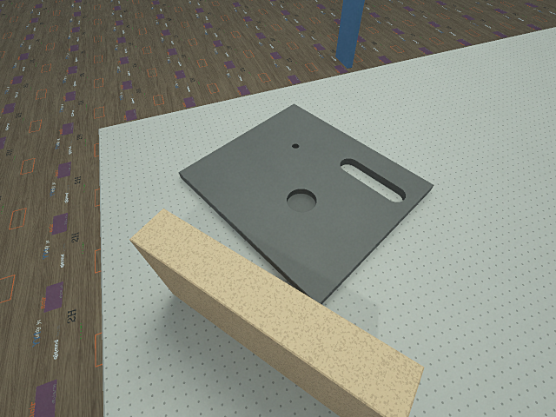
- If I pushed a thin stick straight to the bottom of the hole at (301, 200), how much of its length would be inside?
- About 8 mm.
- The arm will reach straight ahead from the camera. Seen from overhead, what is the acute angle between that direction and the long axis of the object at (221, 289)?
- About 56°.
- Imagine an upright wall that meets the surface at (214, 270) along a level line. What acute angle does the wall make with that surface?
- About 90°.
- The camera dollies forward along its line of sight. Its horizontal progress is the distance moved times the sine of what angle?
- About 37°.
